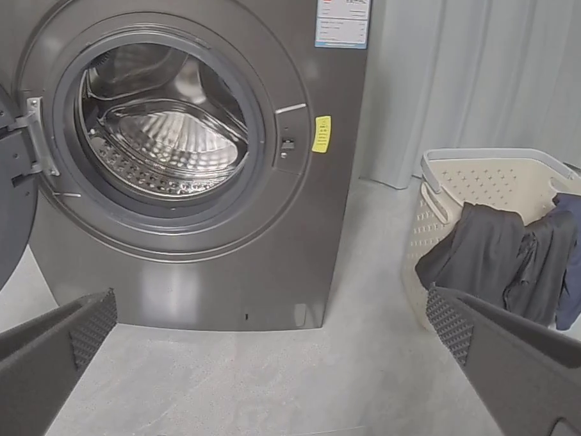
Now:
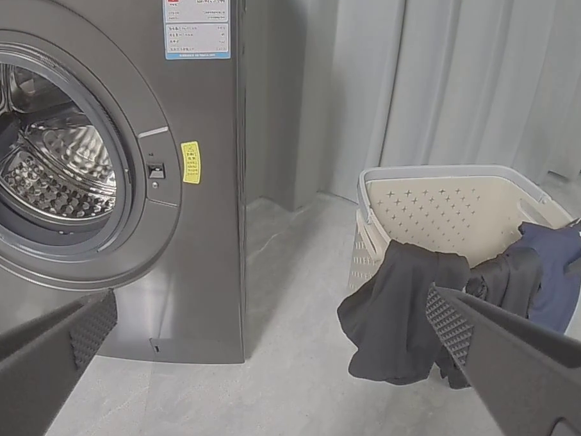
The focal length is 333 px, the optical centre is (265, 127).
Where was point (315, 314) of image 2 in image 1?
[375, 284]
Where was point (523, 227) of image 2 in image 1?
[558, 197]
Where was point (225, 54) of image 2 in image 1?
[362, 45]
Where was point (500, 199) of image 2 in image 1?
[533, 179]
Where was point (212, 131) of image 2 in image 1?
[343, 107]
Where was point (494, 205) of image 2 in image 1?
[528, 184]
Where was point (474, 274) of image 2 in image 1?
[528, 230]
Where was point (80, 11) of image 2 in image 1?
[242, 1]
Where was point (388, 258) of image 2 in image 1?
[464, 217]
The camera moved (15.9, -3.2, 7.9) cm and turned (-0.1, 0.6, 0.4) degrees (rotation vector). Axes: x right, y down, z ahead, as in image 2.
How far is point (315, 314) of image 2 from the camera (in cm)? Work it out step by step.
Same point in image 1: (375, 284)
Lens distortion: too large to triangulate
Depth by eye ≈ 70.1 cm
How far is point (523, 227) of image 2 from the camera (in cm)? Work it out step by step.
Same point in image 1: (558, 197)
Lens distortion: too large to triangulate
Depth by eye ≈ 47.9 cm
